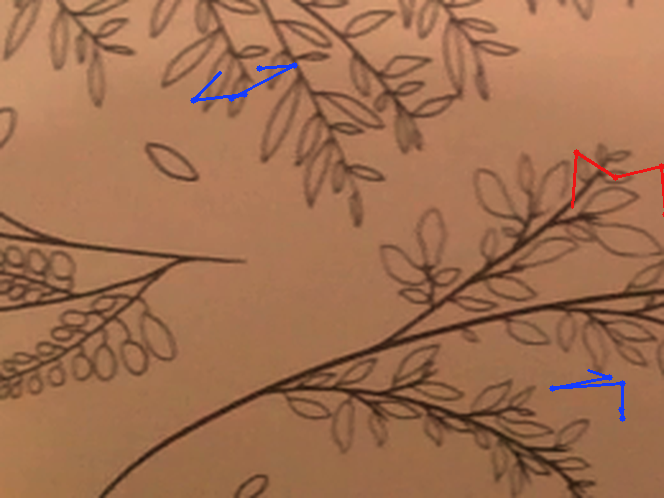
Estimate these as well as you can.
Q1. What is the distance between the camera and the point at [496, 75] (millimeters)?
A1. 99

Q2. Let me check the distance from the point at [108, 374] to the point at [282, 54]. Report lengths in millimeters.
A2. 37

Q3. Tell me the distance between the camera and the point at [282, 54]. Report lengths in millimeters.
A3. 102

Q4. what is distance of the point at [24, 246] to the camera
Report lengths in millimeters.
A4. 107

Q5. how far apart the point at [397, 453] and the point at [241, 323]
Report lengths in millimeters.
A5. 21

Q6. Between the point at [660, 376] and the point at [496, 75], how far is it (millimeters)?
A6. 35

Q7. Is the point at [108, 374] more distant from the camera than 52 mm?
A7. Yes.

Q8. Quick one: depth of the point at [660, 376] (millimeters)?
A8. 100

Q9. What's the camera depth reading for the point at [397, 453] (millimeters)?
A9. 104

